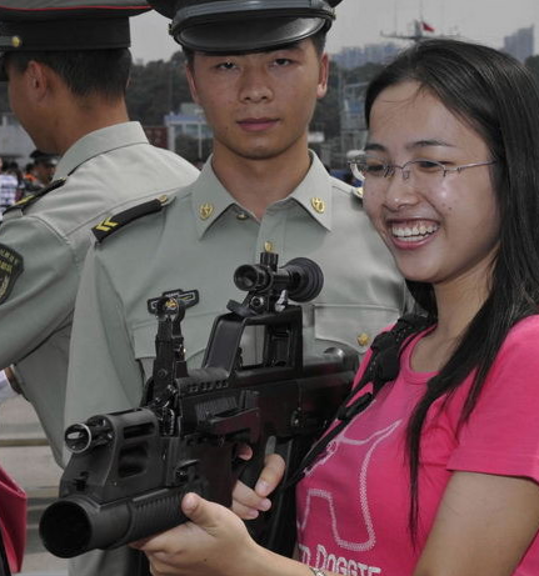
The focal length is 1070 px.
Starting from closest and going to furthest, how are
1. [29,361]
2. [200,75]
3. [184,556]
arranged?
[184,556], [200,75], [29,361]

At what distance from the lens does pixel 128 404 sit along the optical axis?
6.87ft

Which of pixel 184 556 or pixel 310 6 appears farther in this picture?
pixel 310 6

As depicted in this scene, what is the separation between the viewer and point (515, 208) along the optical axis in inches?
62.8

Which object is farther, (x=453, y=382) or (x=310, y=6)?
(x=310, y=6)

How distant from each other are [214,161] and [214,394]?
2.94 ft

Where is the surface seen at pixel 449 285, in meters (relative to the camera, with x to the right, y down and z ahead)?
(0.29, 0.00, 1.71)

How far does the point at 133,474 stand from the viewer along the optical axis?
1.30 metres

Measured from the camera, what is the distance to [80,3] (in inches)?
113

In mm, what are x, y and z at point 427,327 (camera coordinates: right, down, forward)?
(271, 69, 1838)

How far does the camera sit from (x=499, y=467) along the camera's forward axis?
1.43m

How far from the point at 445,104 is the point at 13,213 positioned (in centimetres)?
134

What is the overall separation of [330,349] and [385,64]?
56 cm

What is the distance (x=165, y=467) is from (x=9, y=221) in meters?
1.35

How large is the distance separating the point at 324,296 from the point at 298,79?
1.49ft

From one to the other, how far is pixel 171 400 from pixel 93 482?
0.17m

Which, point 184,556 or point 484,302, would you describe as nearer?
point 184,556

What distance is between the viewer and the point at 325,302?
2.20 metres

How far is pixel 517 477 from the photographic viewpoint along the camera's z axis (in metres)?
1.43

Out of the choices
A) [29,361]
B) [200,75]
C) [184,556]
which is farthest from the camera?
[29,361]

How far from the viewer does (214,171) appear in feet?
7.46

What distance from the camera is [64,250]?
2.49m

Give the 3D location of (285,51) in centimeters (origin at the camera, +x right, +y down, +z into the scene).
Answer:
(3, -49, 221)
